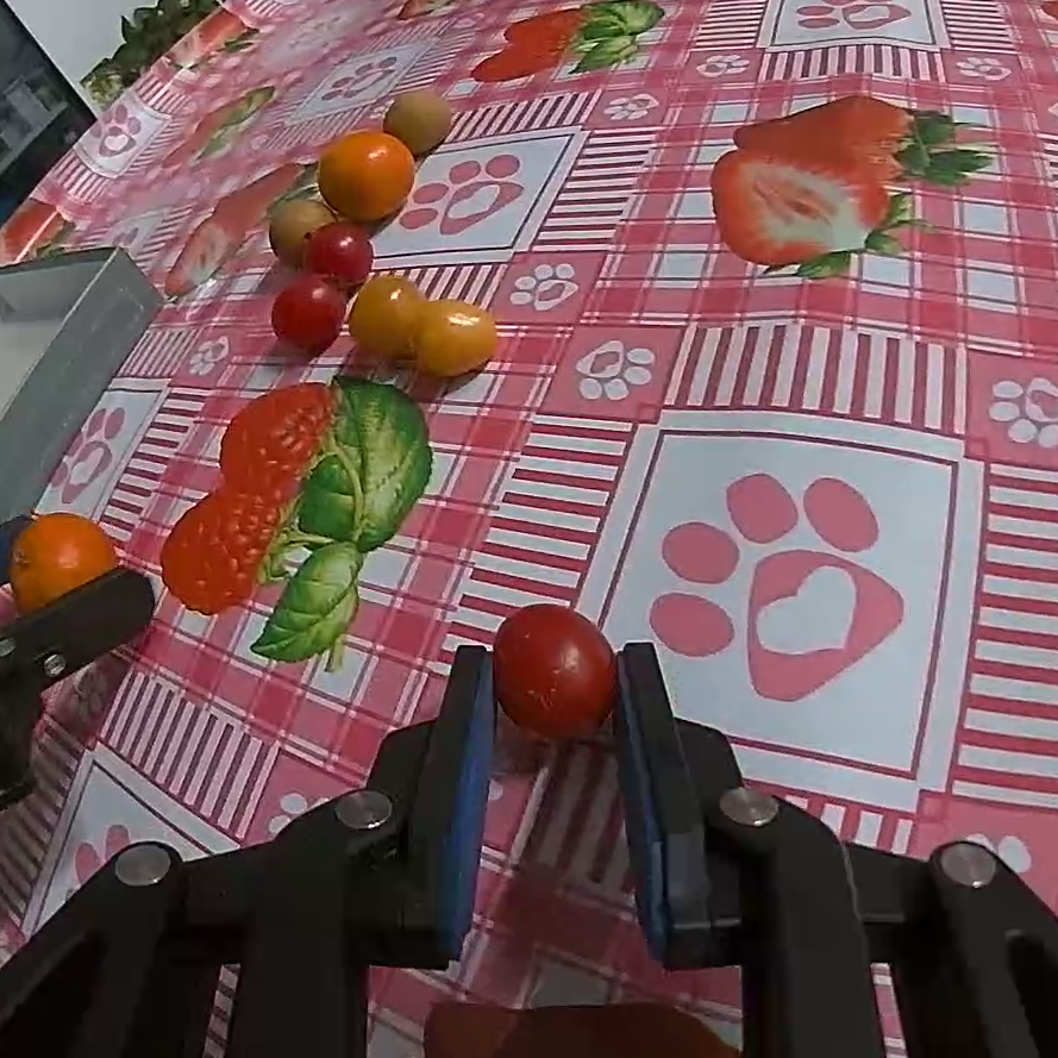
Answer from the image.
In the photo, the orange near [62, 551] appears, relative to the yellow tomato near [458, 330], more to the left.
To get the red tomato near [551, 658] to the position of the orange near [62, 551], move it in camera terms 14 centimeters left, 1 centimeter up and 6 centimeters forward.
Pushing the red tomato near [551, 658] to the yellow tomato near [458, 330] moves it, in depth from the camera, farther
